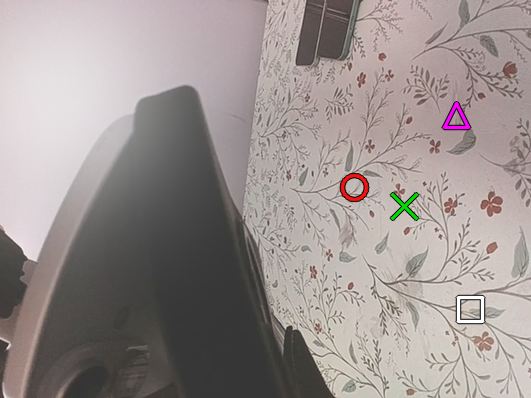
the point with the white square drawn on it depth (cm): 15.5
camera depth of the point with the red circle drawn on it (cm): 29.6
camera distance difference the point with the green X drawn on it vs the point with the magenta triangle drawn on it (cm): 5.3
